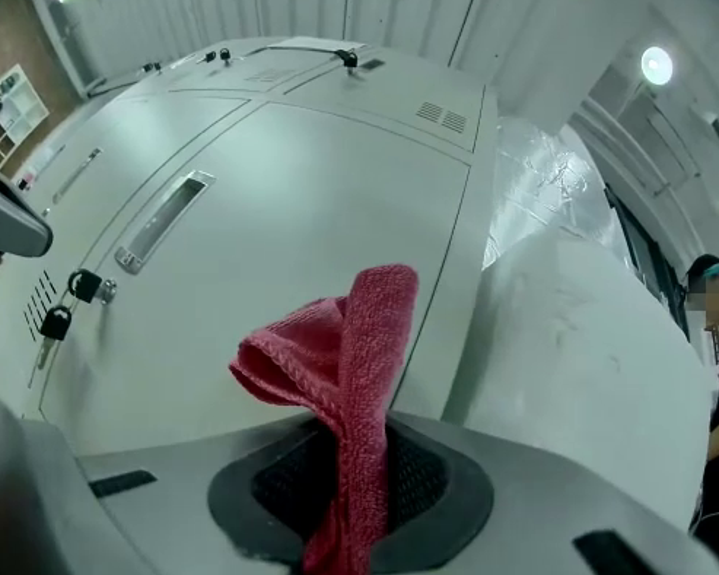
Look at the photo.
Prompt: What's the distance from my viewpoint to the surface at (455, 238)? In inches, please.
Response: 6.5 inches

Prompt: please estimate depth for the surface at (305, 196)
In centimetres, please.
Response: 16.5 centimetres

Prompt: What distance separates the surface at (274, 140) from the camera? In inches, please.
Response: 7.6 inches

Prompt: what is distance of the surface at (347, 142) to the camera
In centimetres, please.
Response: 20.0 centimetres

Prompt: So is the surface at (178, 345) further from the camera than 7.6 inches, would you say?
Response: no

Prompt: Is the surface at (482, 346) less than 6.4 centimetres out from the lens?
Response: no

